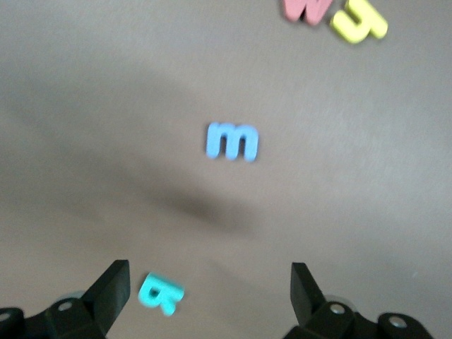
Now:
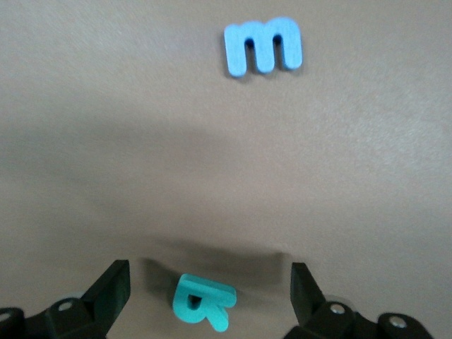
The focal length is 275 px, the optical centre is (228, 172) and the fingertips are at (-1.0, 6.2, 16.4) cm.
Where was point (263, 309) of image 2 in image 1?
[200, 302]
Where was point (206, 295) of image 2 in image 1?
[163, 290]
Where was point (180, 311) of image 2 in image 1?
[143, 298]
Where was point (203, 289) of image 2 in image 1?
[161, 285]
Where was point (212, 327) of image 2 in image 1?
[162, 311]
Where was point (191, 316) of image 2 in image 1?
[149, 302]
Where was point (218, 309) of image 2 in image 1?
[169, 300]
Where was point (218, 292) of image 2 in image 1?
[172, 288]
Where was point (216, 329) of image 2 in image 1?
[165, 312]
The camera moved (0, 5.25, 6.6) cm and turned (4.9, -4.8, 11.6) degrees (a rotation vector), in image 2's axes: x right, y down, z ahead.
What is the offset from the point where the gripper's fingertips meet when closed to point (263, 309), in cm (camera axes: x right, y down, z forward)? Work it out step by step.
In image 1: (200, 302)
Lens distortion: small
Without the rotation = (200, 302) rotated by (-4.9, 4.8, -11.6) degrees = (253, 333)
Disparity in y = 333 - 309 = 24 px
Pixels from centre = 333 - 172 = 161 px
Depth = (focal length * move down - pixels from centre * move ahead) / disparity = (275 * 5.25 - 161 * 6.6) / 24 = (1443.75 - 1062.6) / 24 = 381.15 / 24 = 15.9 cm
Right of the camera = (x - centre x) * depth / focal length = (263 - 228) * 15.9 / 275 = 2.0 cm
Down from the camera = (y - centre y) * depth / focal length = (309 - 172) * 15.9 / 275 = 7.9 cm
Offset = (right, down, depth) - fingertips = (2.0, 7.9, 15.9) - (-1.0, 6.2, 16.4) = (3.0, 1.7, -0.5) cm
If I closed now, would that point be between the fingertips? maybe
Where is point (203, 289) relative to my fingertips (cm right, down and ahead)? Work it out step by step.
In image 1: (161, 285)
Lens distortion: small
Without the rotation = (161, 285) rotated by (-4.9, 4.8, -11.6) degrees = (210, 321)
Disparity in y = 321 - 289 = 32 px
Pixels from centre = 321 - 172 = 149 px
Depth = (focal length * move down - pixels from centre * move ahead) / disparity = (275 * 5.25 - 149 * 6.6) / 32 = (1443.75 - 983.4) / 32 = 460.35 / 32 = 14.4 cm
Right of the camera = (x - centre x) * depth / focal length = (203 - 228) * 14.4 / 275 = -1.3 cm
Down from the camera = (y - centre y) * depth / focal length = (289 - 172) * 14.4 / 275 = 6.1 cm
Offset = (right, down, depth) - fingertips = (-1.3, 6.1, 14.4) - (-1.0, 6.2, 16.4) = (-0.3, -0.1, -2.0) cm
If I closed now, would that point be between the fingertips? yes
